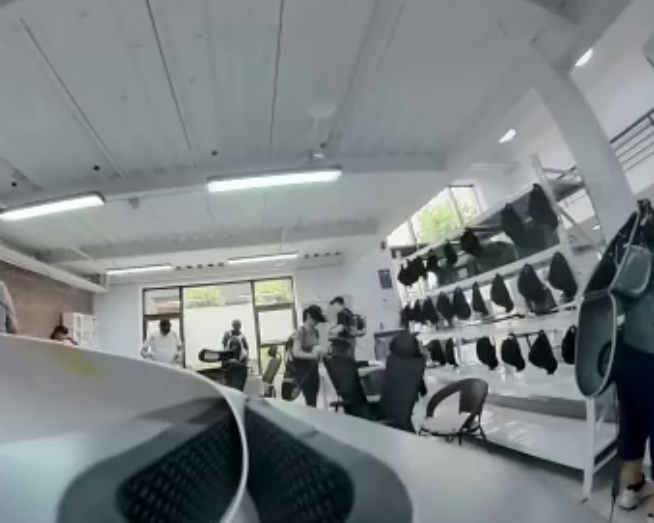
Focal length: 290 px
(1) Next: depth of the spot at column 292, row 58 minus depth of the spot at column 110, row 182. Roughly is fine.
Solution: -0.6 metres.
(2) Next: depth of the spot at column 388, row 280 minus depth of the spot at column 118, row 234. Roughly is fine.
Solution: 2.8 metres.
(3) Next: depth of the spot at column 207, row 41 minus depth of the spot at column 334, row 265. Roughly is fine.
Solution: -4.8 metres.
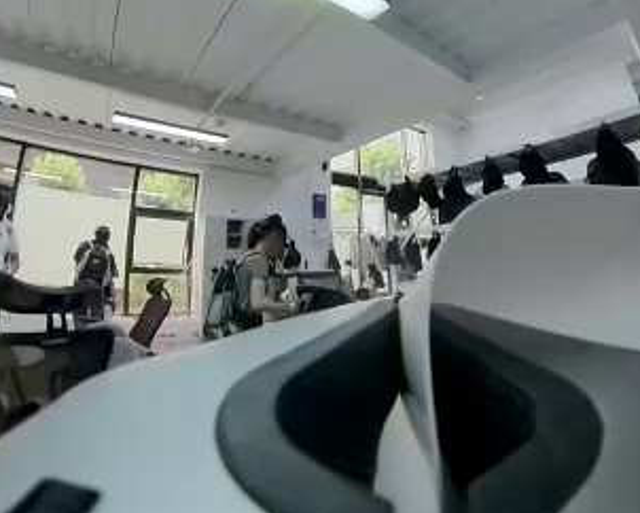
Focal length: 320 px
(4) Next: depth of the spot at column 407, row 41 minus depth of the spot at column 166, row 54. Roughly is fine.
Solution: -0.5 metres.
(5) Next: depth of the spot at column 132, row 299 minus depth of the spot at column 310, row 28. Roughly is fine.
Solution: 2.4 metres.
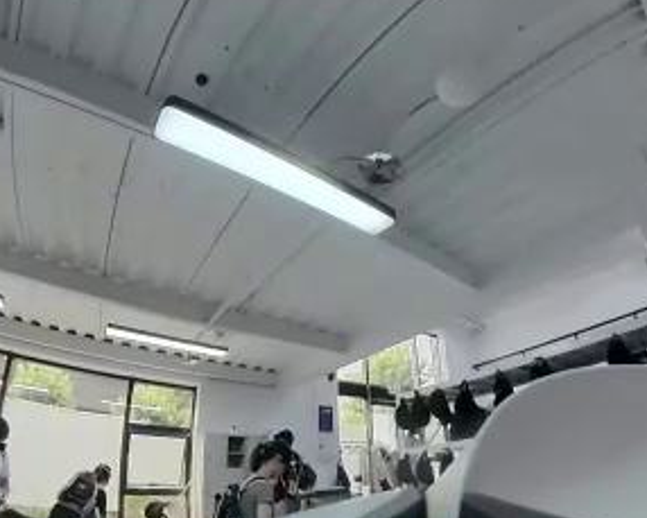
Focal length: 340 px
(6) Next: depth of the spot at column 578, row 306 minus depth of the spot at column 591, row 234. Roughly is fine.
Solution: 4.1 metres.
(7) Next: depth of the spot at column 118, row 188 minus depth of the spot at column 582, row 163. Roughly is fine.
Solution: 0.4 metres.
